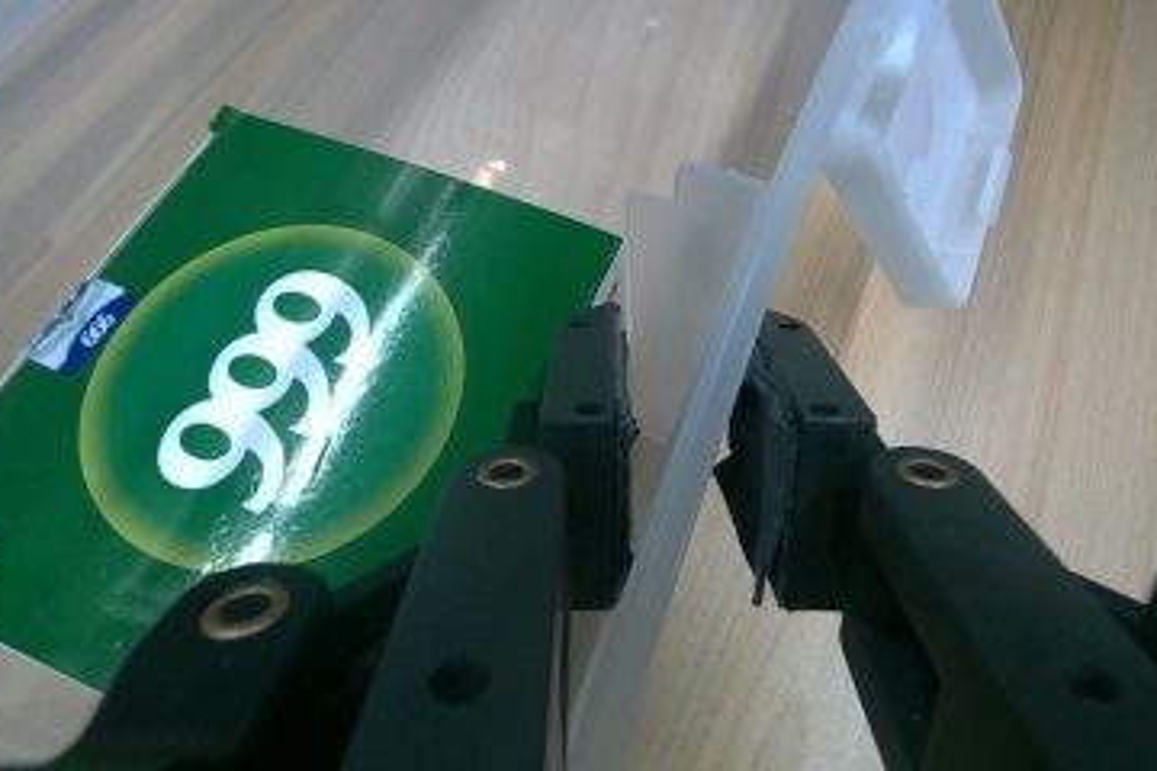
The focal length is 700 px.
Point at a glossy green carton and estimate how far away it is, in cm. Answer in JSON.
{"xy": [290, 358], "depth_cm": 10.1}
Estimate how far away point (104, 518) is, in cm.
9.1
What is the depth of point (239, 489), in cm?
9.3
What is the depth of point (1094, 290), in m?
0.197
